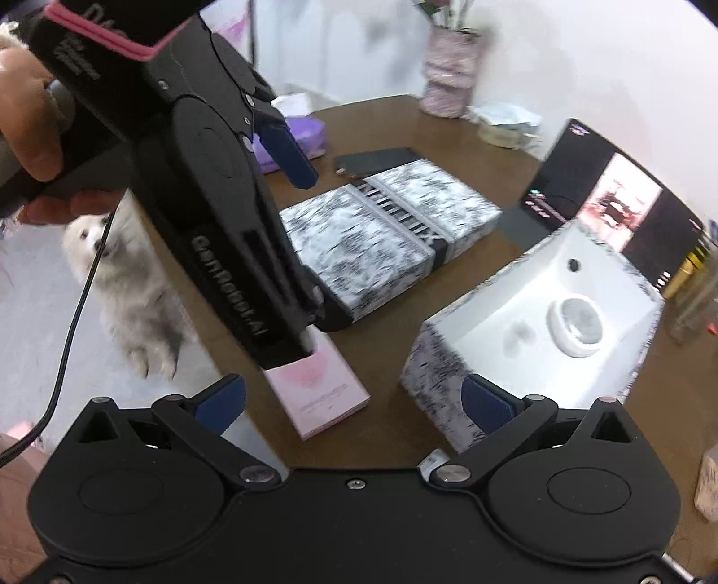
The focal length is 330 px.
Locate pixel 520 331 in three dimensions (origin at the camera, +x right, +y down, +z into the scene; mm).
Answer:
(189, 39, 348)

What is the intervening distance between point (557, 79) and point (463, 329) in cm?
64.8

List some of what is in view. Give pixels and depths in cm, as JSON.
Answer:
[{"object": "white dog", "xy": [121, 288], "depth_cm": 72.0}, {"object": "pink booklet", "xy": [319, 391], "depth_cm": 28.1}]

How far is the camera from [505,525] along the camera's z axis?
4.0cm

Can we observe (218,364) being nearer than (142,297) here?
Yes

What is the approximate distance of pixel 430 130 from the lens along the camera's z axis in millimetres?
677

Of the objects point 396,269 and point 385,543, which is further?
point 396,269

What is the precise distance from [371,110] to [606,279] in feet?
2.085

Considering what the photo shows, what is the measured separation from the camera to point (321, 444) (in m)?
0.269

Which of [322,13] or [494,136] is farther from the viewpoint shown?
[322,13]

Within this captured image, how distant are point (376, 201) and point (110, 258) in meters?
0.609

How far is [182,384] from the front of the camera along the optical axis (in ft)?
3.310

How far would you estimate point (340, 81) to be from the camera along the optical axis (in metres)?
1.056

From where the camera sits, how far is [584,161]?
41.1 centimetres

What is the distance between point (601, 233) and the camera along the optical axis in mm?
412

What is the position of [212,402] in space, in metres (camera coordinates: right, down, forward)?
(-0.044, 0.033, 0.097)

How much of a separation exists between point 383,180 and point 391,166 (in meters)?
0.096

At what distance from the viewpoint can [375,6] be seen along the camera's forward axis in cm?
75.6
